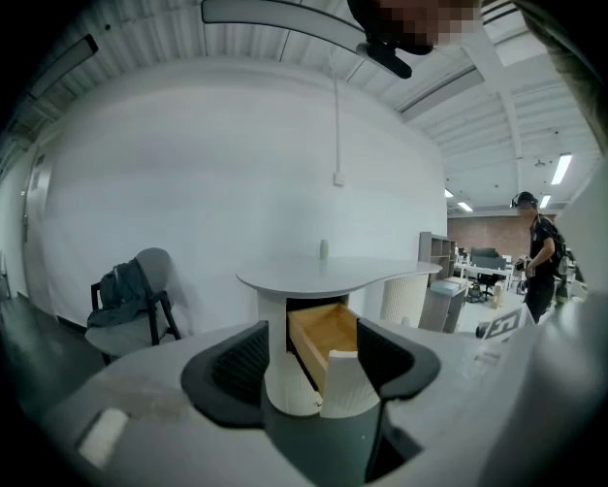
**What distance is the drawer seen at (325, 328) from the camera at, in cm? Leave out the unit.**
50.2

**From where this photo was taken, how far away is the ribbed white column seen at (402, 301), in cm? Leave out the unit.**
72.9

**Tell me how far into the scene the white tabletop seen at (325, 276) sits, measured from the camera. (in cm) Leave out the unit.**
46.9

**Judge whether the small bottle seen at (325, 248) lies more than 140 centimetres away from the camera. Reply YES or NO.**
NO

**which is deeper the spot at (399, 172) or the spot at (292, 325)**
spot at (399, 172)

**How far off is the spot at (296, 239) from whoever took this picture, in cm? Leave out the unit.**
91.2

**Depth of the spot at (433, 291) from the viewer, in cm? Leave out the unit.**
112.2

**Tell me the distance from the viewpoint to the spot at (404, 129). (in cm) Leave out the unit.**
122.7

